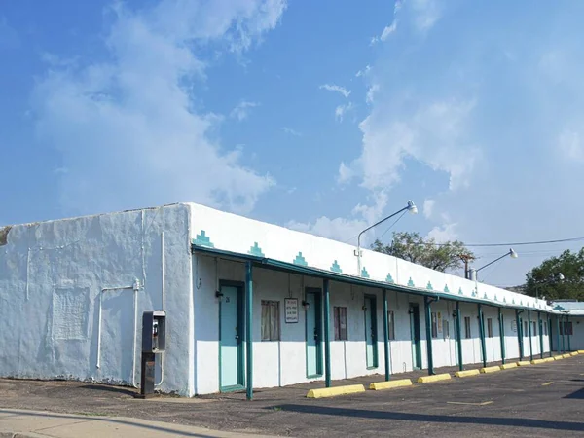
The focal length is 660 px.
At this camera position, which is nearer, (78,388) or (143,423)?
(143,423)

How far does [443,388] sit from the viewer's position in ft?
55.9

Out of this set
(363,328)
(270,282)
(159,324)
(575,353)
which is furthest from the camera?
(575,353)

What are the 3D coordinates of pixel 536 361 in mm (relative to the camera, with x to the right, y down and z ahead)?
(12976, 7559, 34812)

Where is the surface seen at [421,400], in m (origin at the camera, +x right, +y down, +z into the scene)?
(2.69, 3.76, 13.59)

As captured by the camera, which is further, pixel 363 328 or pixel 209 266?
pixel 363 328

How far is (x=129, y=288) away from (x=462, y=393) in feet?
26.3

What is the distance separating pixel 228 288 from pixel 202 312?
127 cm

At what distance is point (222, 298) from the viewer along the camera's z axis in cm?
1476

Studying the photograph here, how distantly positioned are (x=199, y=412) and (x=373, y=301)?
478 inches

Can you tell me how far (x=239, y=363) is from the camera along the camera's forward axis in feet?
49.1

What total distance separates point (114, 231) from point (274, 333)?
4731 millimetres

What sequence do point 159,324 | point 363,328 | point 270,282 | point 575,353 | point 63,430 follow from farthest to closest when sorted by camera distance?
point 575,353 → point 363,328 → point 270,282 → point 159,324 → point 63,430

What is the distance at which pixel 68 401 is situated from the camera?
40.7 feet

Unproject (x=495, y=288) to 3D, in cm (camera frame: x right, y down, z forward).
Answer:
(1334, 455, 4297)

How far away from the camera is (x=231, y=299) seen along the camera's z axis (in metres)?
15.1

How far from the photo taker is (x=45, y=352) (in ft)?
51.2

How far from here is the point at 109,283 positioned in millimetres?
14820

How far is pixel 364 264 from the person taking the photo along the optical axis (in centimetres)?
2298

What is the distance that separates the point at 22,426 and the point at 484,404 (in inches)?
329

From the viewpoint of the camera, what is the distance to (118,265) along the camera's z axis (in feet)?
48.3

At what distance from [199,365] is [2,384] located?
4.70 m

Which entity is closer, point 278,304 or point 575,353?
point 278,304
